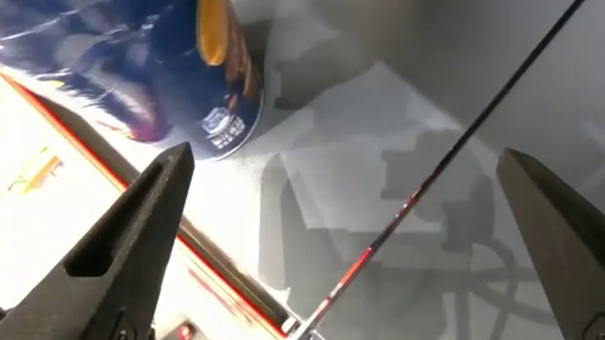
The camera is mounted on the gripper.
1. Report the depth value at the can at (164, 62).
11.5 centimetres
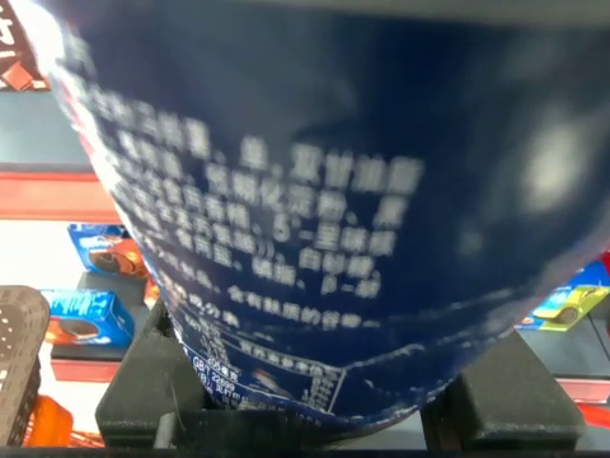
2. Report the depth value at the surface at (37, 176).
29.3 centimetres
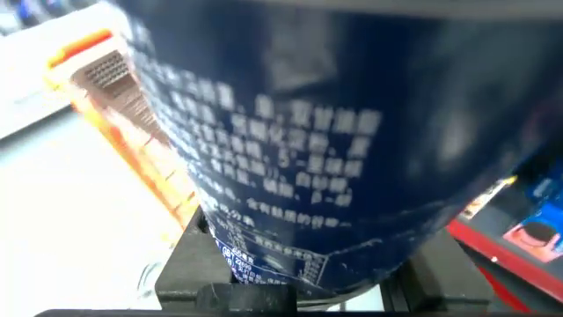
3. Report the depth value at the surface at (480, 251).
72.9 centimetres
